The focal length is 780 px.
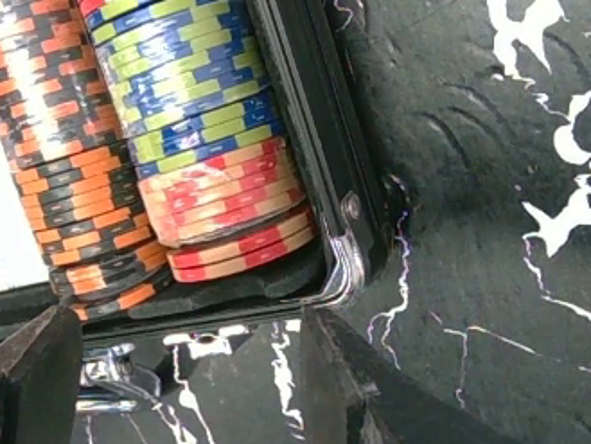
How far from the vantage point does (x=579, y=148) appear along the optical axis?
189 mm

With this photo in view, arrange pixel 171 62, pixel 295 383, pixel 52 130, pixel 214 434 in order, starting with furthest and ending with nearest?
1. pixel 214 434
2. pixel 295 383
3. pixel 52 130
4. pixel 171 62

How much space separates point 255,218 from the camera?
183 mm

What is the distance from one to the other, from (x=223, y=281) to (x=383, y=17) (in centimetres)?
7.7

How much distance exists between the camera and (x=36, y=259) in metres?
0.238

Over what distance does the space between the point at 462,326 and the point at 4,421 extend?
146 mm

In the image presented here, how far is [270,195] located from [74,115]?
5.7cm

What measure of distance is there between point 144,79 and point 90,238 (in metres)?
0.049

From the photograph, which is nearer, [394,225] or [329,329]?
[329,329]

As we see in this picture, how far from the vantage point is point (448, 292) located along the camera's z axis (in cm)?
21.3

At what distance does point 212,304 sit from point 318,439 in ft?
0.302

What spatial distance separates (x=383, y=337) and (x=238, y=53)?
0.094m

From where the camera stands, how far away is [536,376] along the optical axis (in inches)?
8.26

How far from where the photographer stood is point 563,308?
7.94 inches

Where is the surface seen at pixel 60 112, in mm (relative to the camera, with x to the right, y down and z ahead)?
(-61, -28, 197)

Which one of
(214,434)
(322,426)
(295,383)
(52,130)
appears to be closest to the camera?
(322,426)

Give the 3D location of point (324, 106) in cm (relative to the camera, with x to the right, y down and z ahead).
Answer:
(0.6, -2.6, 18.1)

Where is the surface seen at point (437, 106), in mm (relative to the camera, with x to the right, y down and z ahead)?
(35, -29, 200)

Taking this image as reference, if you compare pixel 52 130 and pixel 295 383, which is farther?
pixel 295 383

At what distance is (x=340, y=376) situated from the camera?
10.4 cm

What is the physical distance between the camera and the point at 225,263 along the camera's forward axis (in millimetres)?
184

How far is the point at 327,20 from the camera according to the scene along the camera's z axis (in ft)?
0.671
